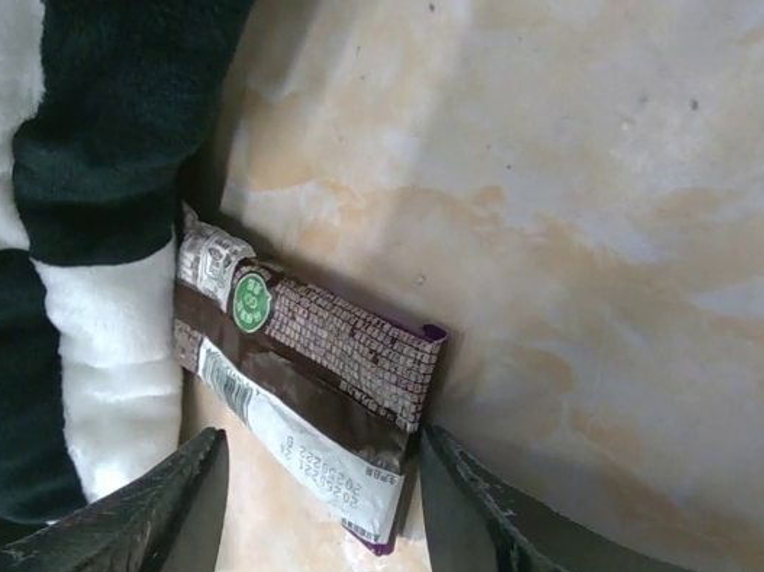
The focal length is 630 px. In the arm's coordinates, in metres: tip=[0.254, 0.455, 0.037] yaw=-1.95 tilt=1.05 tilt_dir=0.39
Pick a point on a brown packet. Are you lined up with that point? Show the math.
Brown packet: pixel (316, 368)
Spot straight below the gripper: (357, 429)
Error right in the picture ≈ -0.015 m
Error up in the picture ≈ 0.012 m
Picture right, in the arm's axes = (cos(yaw), sin(yaw)) = (cos(-1.95), sin(-1.95)) = (-0.370, -0.929)
Picture up, in the arm's axes = (-sin(yaw), cos(yaw)) = (0.929, -0.370)
Move = error right · picture right + error up · picture up = -0.015 · (-0.370, -0.929) + 0.012 · (0.929, -0.370) = (0.017, 0.009) m
Goal = tip + move = (0.254, 0.455) + (0.017, 0.009) = (0.271, 0.464) m
Distance to move = √(0.017² + 0.009²) = 0.019 m
Lined up (within 0.02 m)? 0.019 < 0.02, so yes
